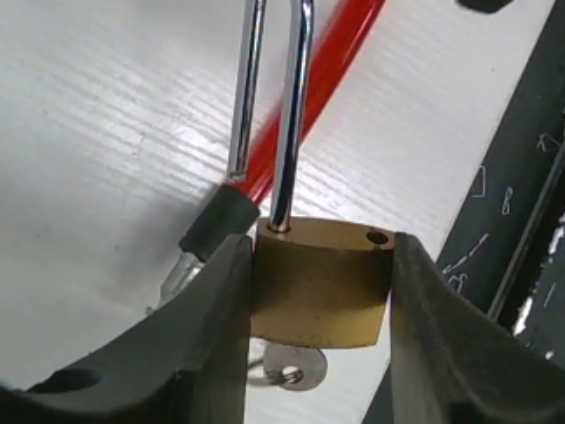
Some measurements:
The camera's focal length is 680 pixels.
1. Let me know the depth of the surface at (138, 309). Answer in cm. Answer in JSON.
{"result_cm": 23.3}
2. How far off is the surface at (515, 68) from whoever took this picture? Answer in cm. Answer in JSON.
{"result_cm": 26.8}
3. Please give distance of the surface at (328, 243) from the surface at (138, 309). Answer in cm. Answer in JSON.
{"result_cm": 11.5}
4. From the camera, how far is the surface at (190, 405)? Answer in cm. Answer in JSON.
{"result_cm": 7.3}
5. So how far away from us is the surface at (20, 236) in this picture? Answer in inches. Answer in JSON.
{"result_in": 8.7}
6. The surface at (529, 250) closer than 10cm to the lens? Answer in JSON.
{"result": false}
